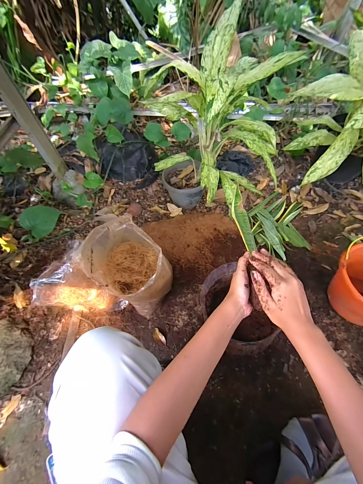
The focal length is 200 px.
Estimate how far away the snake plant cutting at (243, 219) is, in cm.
55.5
